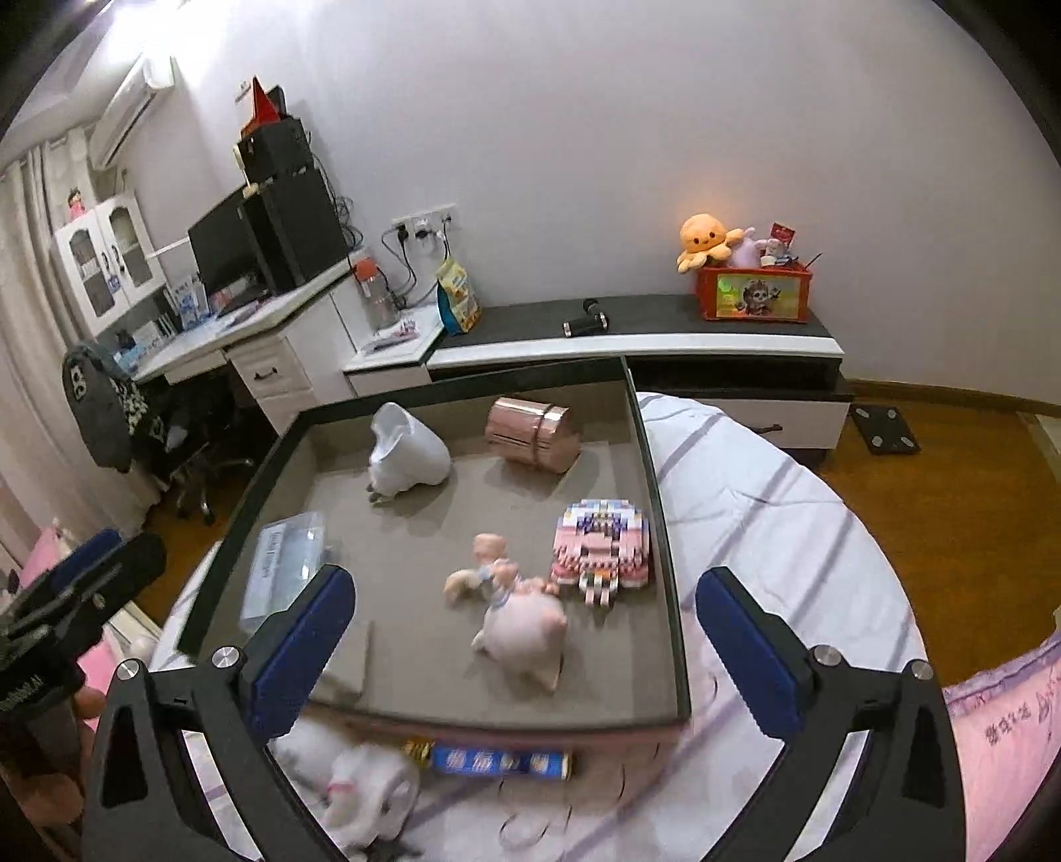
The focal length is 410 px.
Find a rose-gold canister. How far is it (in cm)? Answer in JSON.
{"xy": [528, 432], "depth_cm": 25.8}
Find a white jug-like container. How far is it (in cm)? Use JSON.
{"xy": [406, 456], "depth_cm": 26.5}
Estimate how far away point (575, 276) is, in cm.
121.2
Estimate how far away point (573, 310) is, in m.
1.179
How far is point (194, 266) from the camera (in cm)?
139.7
